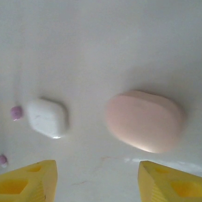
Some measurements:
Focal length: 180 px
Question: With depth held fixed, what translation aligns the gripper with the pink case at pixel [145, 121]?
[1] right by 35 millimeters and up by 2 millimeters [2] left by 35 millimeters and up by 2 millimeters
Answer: [1] right by 35 millimeters and up by 2 millimeters

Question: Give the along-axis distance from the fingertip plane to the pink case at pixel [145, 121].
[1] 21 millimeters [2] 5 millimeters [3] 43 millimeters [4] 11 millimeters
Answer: [3] 43 millimeters

